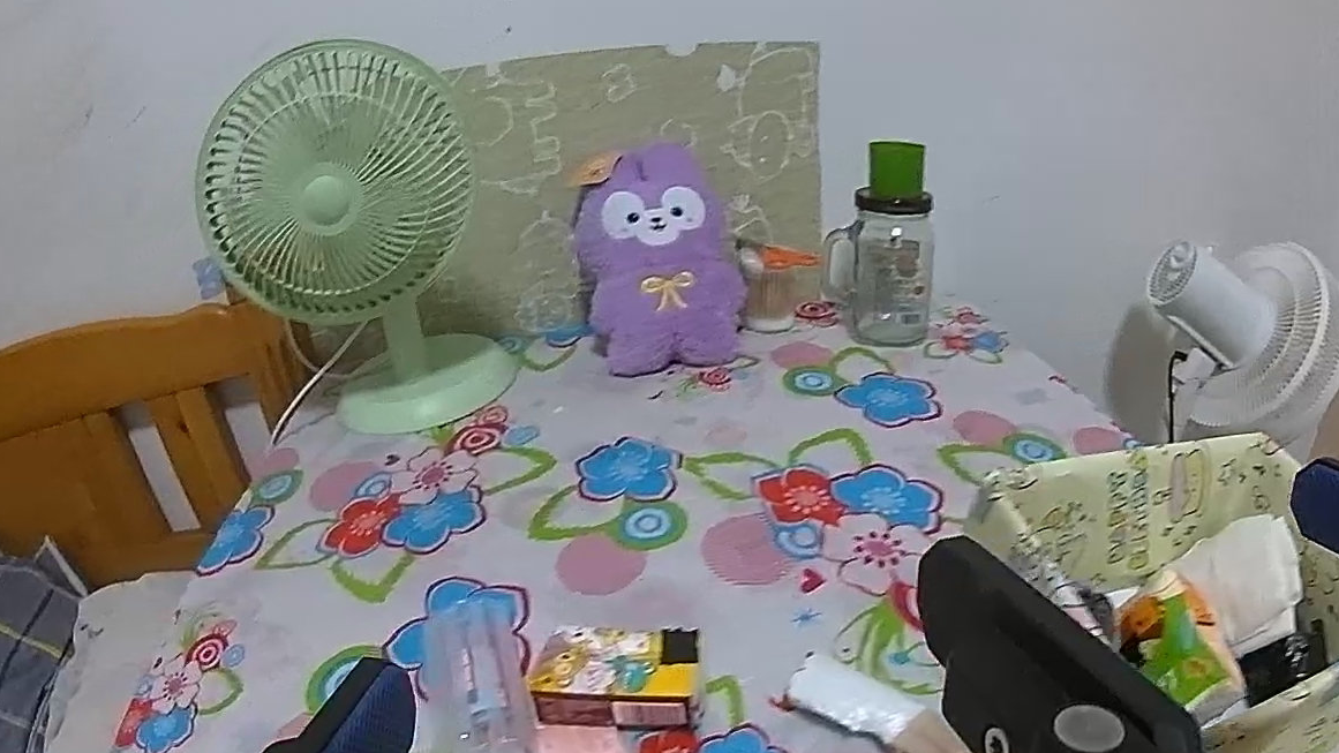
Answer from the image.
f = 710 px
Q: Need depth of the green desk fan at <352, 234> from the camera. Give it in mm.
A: 433 millimetres
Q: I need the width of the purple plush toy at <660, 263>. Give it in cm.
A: 14 centimetres
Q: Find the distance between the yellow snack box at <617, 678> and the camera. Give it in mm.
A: 296 millimetres
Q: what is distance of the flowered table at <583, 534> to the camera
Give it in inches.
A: 17 inches
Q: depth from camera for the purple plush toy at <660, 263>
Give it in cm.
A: 60 centimetres
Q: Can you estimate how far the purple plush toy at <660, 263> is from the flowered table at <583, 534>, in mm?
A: 272 millimetres
